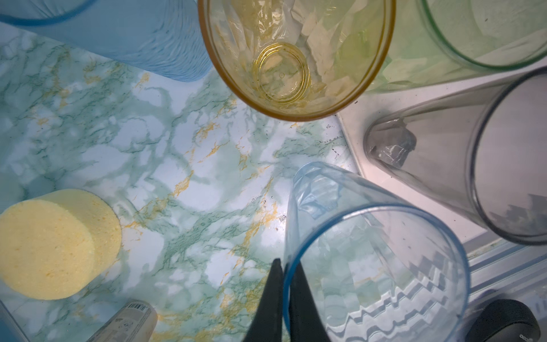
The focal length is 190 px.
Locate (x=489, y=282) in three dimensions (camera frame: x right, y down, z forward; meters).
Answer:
(0.284, 0.163, 0.267)

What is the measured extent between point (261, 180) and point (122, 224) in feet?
0.573

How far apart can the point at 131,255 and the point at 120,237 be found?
2.5 cm

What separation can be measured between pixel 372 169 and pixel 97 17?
25.1 centimetres

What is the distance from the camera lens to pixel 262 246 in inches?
9.57

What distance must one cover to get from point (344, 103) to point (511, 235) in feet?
0.352

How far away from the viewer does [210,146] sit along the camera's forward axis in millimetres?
224

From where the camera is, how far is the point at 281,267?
83mm

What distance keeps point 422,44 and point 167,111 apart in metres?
0.235

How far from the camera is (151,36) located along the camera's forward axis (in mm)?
112

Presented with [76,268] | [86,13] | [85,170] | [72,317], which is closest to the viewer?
[86,13]

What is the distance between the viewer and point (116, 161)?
221 millimetres

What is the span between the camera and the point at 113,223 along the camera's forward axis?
0.221 metres

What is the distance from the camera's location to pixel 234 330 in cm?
25.6

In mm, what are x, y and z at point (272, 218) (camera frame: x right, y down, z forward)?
(-16, 69, 239)

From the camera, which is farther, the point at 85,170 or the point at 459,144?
the point at 85,170

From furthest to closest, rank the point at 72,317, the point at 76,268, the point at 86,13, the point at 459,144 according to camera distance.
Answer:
the point at 72,317 > the point at 76,268 > the point at 459,144 > the point at 86,13

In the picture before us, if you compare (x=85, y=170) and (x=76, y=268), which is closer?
(x=76, y=268)

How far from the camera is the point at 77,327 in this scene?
0.244 metres

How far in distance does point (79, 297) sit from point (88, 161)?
0.163 meters

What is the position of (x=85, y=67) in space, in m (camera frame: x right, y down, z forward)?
(-0.217, -0.092, 0.206)

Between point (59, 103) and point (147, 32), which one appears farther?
point (59, 103)

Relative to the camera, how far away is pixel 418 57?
0.321 ft
